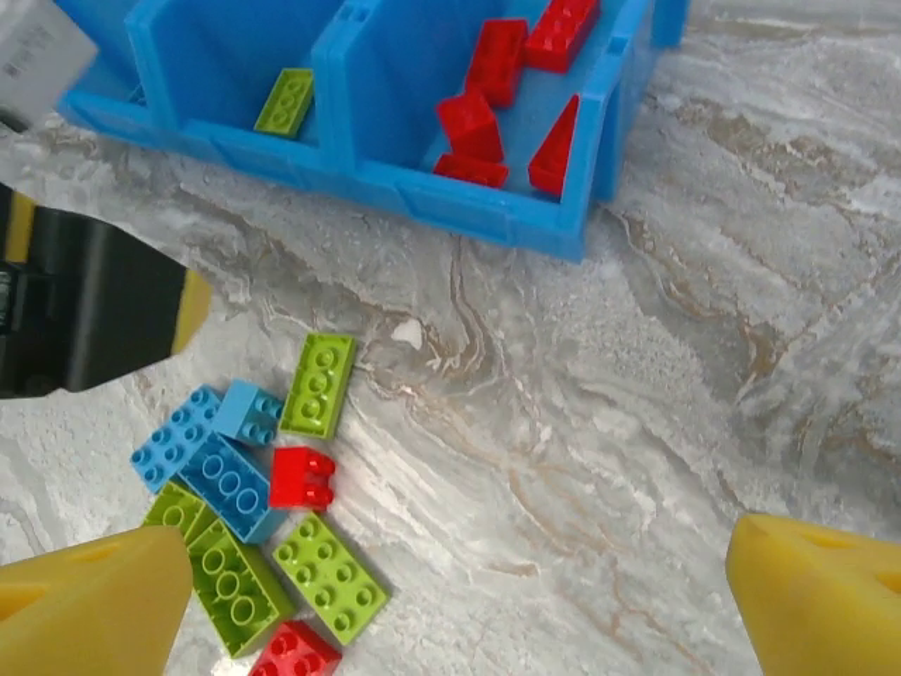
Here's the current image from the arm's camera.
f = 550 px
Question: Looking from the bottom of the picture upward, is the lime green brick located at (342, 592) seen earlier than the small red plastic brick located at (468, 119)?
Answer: yes

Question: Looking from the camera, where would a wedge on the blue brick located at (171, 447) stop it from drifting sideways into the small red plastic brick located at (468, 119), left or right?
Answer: right

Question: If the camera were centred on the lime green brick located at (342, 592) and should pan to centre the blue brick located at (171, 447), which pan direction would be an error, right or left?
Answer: right

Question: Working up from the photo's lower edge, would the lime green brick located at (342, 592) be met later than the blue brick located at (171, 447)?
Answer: no

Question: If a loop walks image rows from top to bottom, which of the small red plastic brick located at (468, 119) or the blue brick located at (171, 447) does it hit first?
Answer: the small red plastic brick

